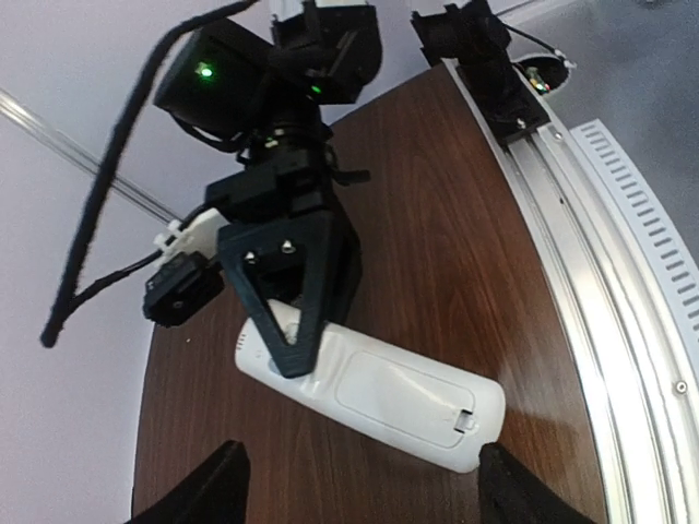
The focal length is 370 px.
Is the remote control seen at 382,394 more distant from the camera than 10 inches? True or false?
false
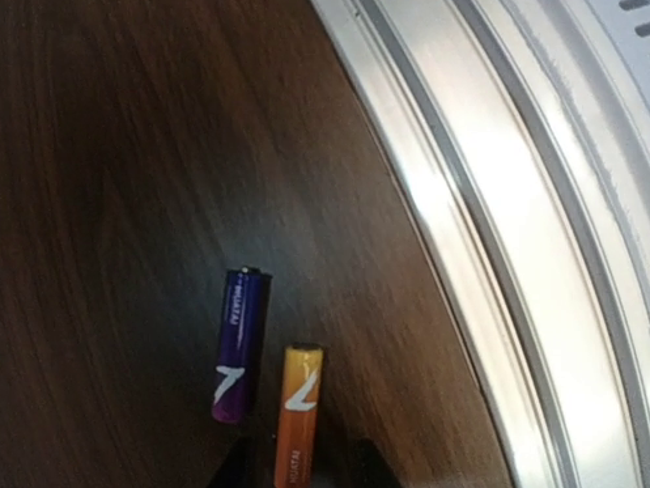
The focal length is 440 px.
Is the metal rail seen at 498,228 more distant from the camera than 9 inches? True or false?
false
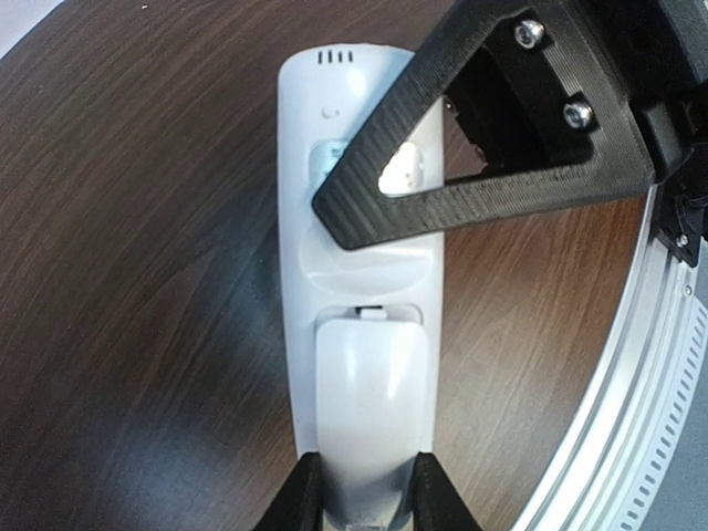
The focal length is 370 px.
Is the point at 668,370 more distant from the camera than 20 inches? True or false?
false
